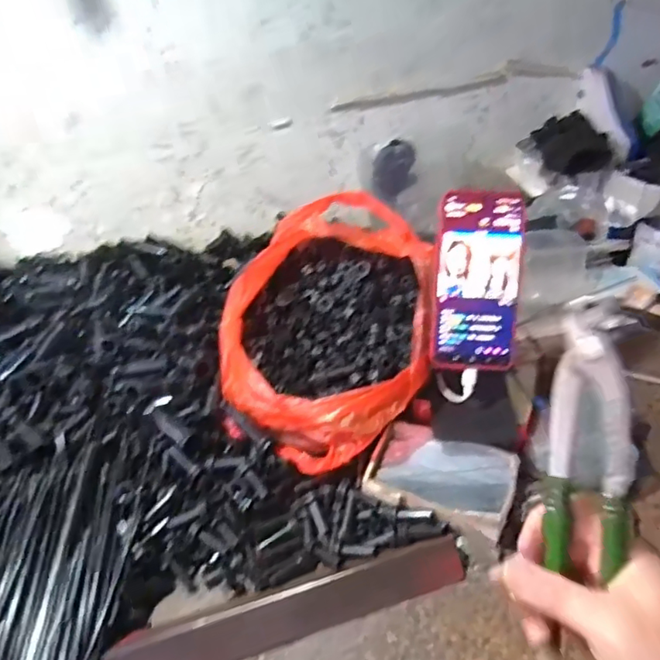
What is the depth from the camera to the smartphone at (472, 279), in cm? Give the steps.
Edges: (483, 190), (473, 368)
True size parallel to the image plane ≈ 16.5 cm
Size in the image = √((483 - 473)² + (368 - 190)²) = 178 px
Focal length ≈ 550 px
Distance from the camera = focal length · true size / size in the image = 550 · 16.5 / 178 = 51.0 cm
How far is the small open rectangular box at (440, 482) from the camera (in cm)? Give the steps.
Edges: (371, 454), (512, 505)
True size parallel to the image plane ≈ 13.8 cm
Size in the image = √((512 - 371)² + (505 - 454)²) = 150 px
Distance from the camera = focal length · true size / size in the image = 550 · 13.8 / 150 = 50.6 cm
